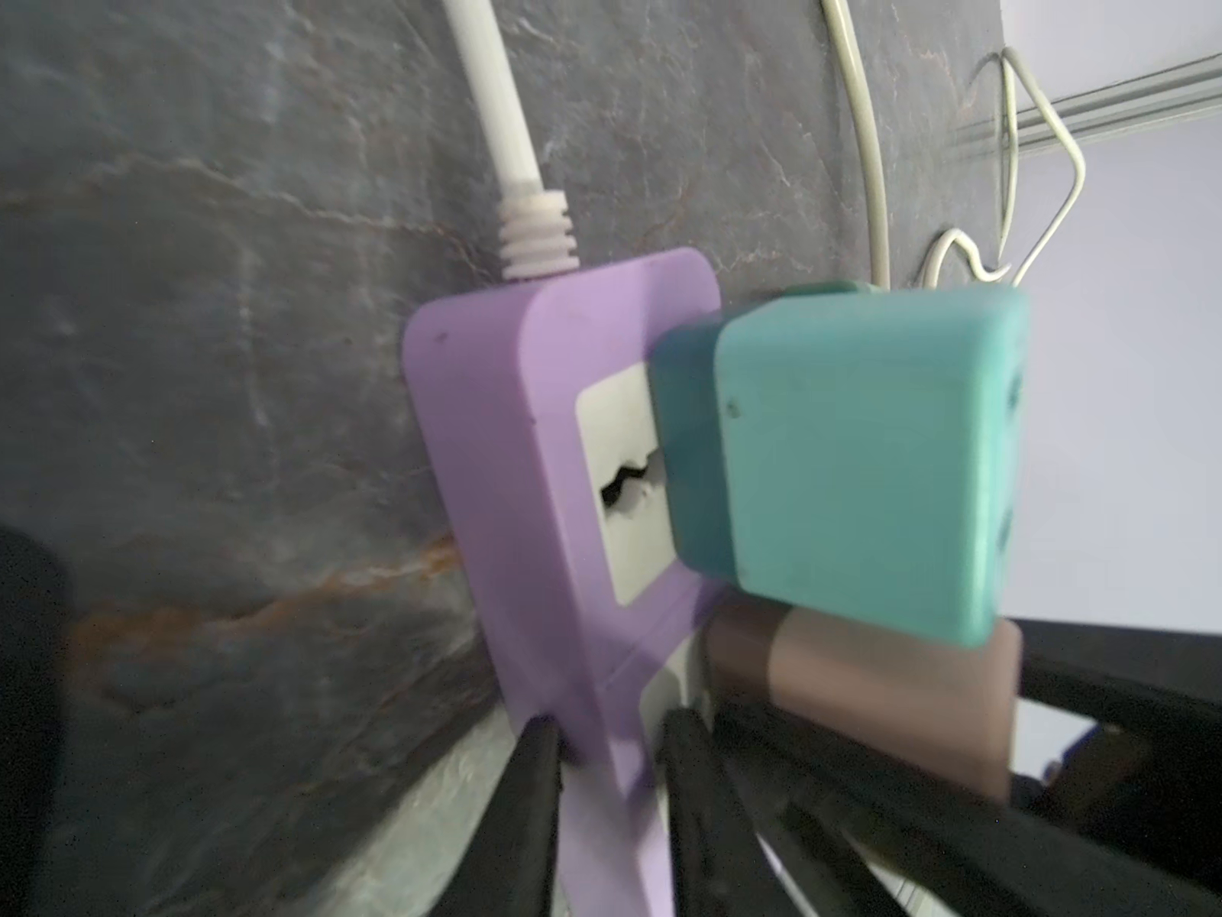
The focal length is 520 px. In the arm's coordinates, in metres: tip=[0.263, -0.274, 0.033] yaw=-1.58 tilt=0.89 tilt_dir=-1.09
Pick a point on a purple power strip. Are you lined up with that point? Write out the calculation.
Purple power strip: pixel (507, 351)
Where the gripper would land, going straight down: (596, 748)
Gap right in the picture ≈ -0.023 m
Gap up in the picture ≈ 0.065 m
Picture right, in the arm's axes = (cos(yaw), sin(yaw)) = (cos(-1.58), sin(-1.58)) = (-0.009, -1.000)
Picture up, in the arm's axes = (-sin(yaw), cos(yaw)) = (1.000, -0.009)
Move = gap right · picture right + gap up · picture up = -0.023 · (-0.009, -1.000) + 0.065 · (1.000, -0.009) = (0.065, 0.022) m
Goal = tip + move = (0.263, -0.274) + (0.065, 0.022) = (0.328, -0.252) m
Distance to move = √(0.065² + 0.022²) = 0.069 m
Lined up (within 0.02 m)? 0.069 ≥ 0.02, so no
